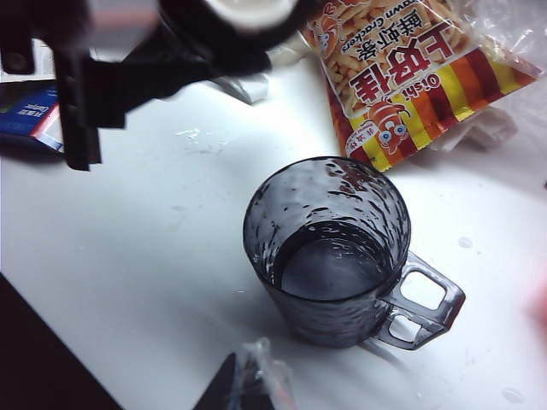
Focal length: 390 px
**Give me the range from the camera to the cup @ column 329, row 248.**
26.8cm

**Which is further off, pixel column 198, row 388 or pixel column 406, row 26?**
Pixel column 406, row 26

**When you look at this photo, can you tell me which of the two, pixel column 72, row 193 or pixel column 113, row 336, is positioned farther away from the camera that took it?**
Pixel column 72, row 193

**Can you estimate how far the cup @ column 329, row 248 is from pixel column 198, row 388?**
12.2cm

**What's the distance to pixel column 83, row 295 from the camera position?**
28.9cm

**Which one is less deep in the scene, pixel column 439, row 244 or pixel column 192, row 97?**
Pixel column 439, row 244

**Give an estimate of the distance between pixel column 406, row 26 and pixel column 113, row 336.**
30.0cm

